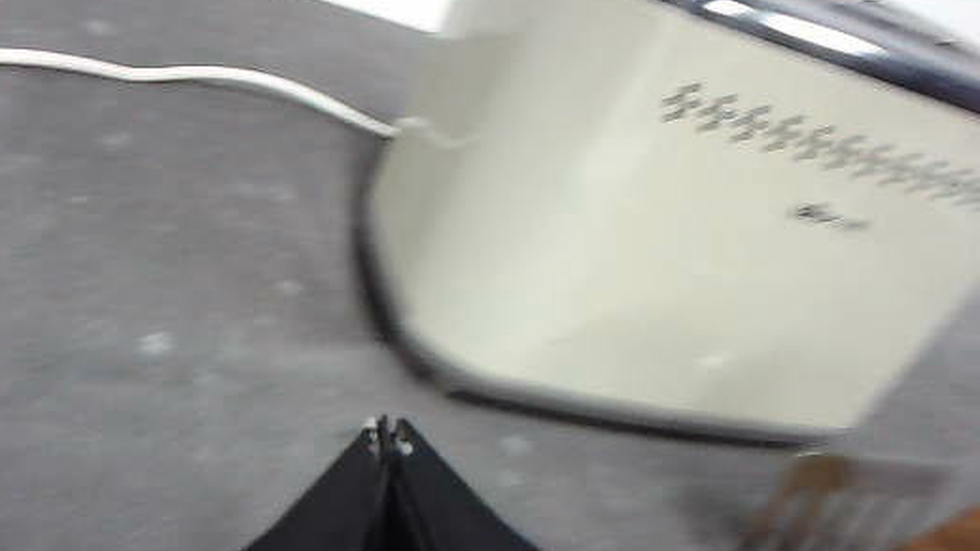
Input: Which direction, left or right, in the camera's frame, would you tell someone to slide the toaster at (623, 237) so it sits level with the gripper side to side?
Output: left
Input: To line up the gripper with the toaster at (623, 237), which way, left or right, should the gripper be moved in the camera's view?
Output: right
